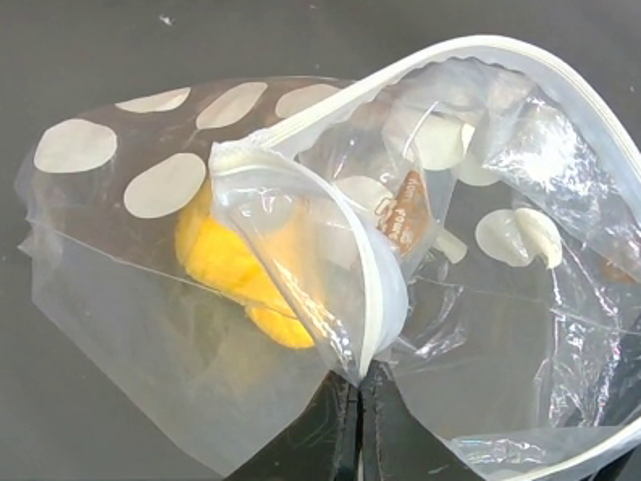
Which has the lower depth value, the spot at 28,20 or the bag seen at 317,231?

The bag seen at 317,231.

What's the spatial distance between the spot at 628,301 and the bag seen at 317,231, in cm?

16.5 cm.

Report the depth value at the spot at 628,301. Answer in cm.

23.5 cm.

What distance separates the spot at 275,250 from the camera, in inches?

5.0 in.

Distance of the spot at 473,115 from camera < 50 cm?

Yep.

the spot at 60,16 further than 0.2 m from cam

Yep.

